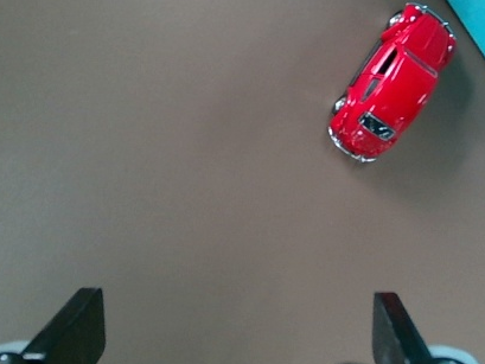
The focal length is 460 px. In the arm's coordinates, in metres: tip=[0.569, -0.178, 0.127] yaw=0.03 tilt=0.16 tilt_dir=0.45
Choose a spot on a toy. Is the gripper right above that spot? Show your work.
Toy: at (393, 82)
Where the gripper would land: (225, 225)
Gap right in the picture: about 0.091 m
Gap up in the picture: about 0.081 m
Picture right, in the arm's axes = (cos(yaw), sin(yaw)) = (cos(0.03), sin(0.03)) = (1.000, 0.030)
Picture up, in the arm's axes = (-sin(yaw), cos(yaw)) = (-0.030, 1.000)
Move = gap right * picture right + gap up * picture up = 0.091 * (1.000, 0.030) + 0.081 * (-0.030, 1.000) = (0.089, 0.084) m
Goal = tip + move = (0.569, -0.178) + (0.089, 0.084) = (0.658, -0.094) m
Distance to move = sqrt(0.089^2 + 0.084^2) = 0.122 m
Lined up (within 0.02 m)? 0.122 >= 0.02, so no
